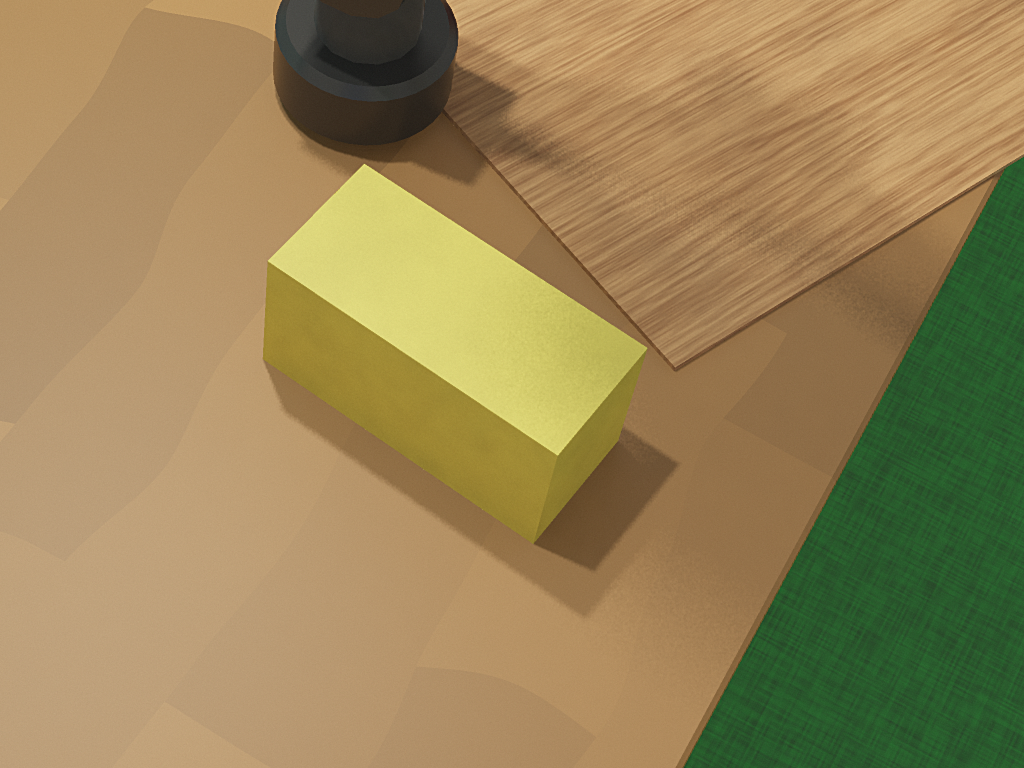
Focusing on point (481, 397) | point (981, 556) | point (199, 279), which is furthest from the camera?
point (981, 556)

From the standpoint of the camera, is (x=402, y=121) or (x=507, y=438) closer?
(x=507, y=438)

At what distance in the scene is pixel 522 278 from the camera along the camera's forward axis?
0.772 m

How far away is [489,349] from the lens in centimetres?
75.5

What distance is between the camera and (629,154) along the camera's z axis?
0.885 metres

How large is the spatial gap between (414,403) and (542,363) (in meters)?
0.049

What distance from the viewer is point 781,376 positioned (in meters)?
0.840

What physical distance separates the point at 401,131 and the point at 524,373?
0.155 meters

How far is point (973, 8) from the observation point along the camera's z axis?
3.119ft

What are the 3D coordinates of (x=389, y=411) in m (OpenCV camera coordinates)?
(-0.043, 0.010, 0.785)

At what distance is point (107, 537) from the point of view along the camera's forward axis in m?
0.769

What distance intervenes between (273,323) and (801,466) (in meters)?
0.202

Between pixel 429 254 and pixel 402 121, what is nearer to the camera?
pixel 429 254

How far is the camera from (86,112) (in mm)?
866

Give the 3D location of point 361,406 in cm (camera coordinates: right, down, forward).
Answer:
(-5.4, 0.8, 79.5)

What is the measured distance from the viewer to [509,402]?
29.31 inches

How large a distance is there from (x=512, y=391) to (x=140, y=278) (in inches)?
6.56
